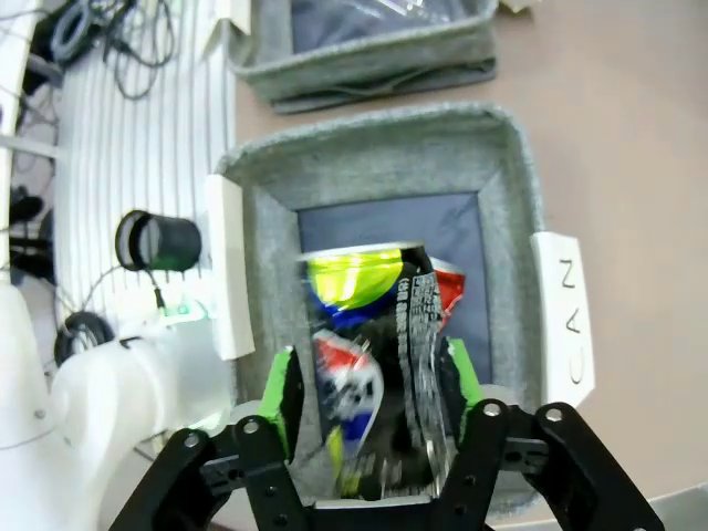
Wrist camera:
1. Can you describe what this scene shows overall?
A black gripper is over a grey fabric basket, with shiny printed packaging between its fingers. Another grey basket sits further back on a tan surface. To the left there are white machine parts, a ribbed white surface and some dark cables.
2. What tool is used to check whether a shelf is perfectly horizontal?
A spirit level
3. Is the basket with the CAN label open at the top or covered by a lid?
It is open at the top.
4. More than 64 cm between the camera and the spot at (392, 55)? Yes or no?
no
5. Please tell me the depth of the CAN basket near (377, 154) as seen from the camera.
31.6 cm
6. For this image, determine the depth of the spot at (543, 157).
32.5 cm
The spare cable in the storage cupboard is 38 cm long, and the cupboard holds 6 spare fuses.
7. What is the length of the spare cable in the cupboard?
38 cm
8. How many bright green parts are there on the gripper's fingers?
There are two, one on each finger.
